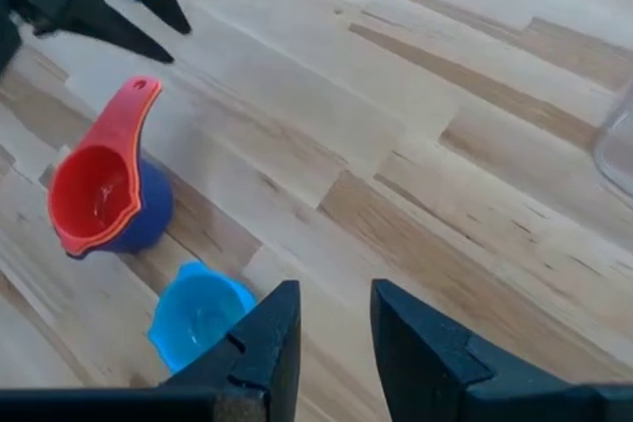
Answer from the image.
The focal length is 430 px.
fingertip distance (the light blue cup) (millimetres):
224
